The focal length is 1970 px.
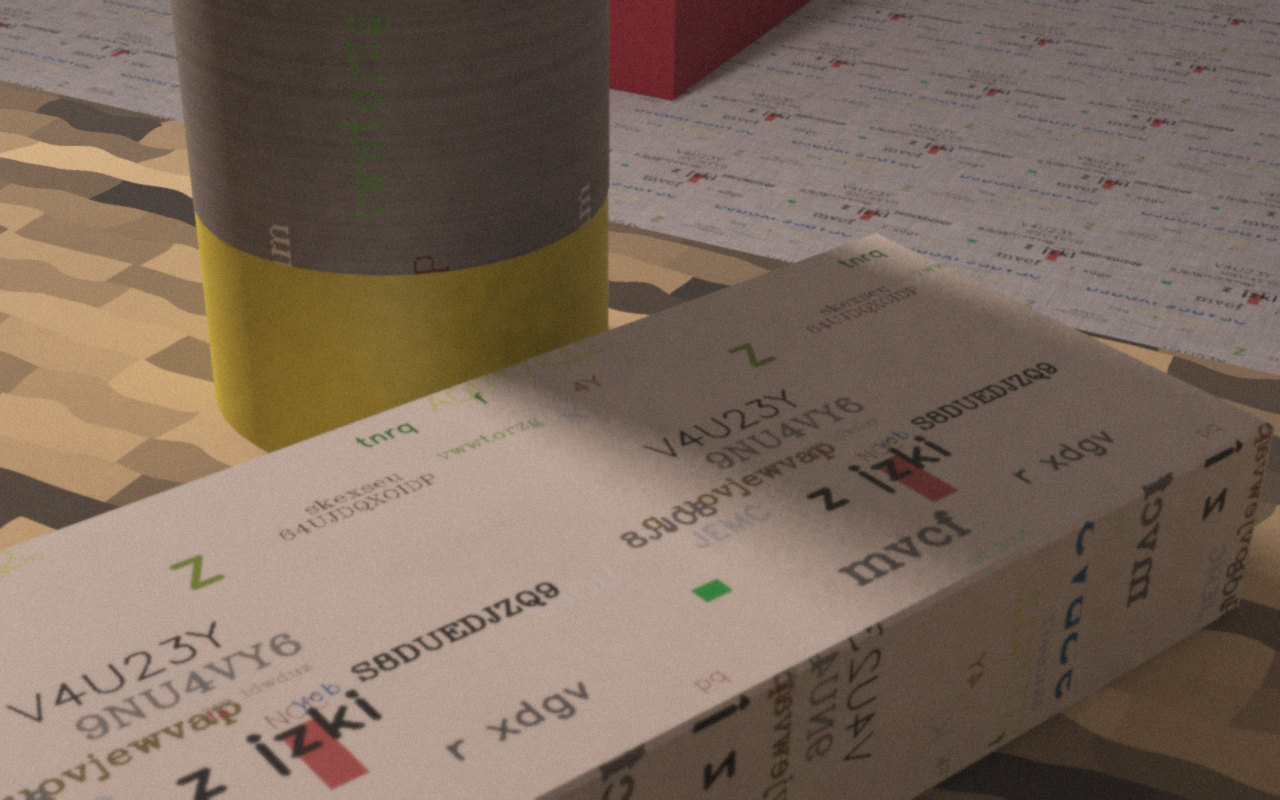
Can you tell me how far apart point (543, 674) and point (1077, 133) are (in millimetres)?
2057

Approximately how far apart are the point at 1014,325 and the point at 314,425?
12.3cm

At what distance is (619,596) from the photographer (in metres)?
0.259

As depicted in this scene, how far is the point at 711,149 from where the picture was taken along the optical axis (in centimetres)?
216.1

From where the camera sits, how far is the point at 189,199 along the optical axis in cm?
45.2

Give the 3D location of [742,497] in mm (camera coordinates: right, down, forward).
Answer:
(15, 14, 280)

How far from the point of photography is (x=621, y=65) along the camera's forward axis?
2290 mm

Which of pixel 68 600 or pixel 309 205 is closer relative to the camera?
pixel 68 600

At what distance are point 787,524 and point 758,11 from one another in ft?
7.299

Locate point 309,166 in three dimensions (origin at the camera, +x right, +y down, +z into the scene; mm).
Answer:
(-54, -38, 322)

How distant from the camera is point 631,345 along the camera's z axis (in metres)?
0.319

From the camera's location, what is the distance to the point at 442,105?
0.317 metres

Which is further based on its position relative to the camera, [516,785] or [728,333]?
[728,333]

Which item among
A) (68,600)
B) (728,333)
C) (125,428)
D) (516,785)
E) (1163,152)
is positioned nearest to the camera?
(516,785)

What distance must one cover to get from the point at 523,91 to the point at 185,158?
6.89 inches

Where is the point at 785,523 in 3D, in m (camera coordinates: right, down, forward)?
(0.020, 0.017, 0.275)

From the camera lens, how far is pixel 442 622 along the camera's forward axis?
254mm

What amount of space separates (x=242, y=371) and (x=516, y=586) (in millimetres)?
111

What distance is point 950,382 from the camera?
0.310m

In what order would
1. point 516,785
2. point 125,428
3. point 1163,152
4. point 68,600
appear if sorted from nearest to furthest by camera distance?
point 516,785
point 68,600
point 125,428
point 1163,152

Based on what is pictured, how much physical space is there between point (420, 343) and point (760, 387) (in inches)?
2.52

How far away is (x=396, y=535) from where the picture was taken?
0.890ft

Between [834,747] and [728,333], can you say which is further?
[728,333]
